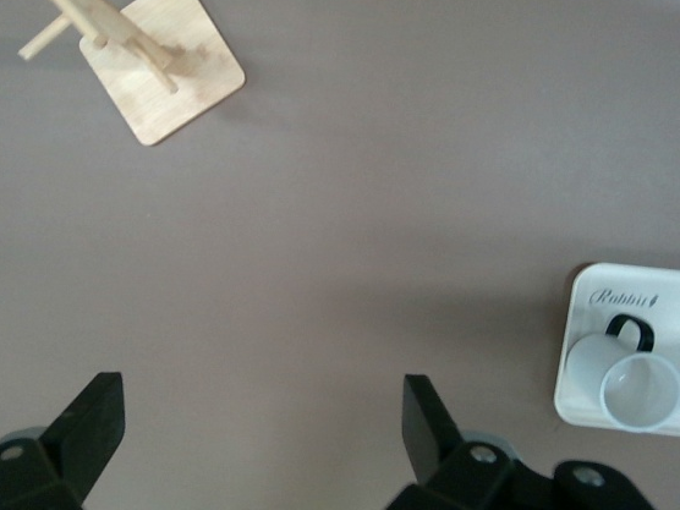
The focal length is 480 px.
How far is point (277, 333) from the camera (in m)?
0.646
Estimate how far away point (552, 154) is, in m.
0.608
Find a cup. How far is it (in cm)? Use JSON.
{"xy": [632, 384], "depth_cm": 60.1}
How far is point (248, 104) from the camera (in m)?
0.615
